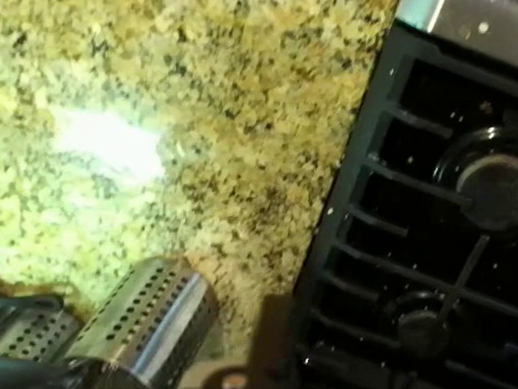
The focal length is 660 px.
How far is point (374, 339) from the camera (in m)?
0.792
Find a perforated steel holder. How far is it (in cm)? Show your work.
Position in the image: (144, 333)
Edge pixels: (109, 298), (193, 358)
Apparent span = sqrt((193 - 109)**2 + (358 - 298)**2) = 103 px
Real span ~ 11.2 cm
Depth = focal length * real span / apparent span = 660 * 11.2 / 103 = 71.8 cm
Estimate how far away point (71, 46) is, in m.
0.657
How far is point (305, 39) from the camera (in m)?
0.615
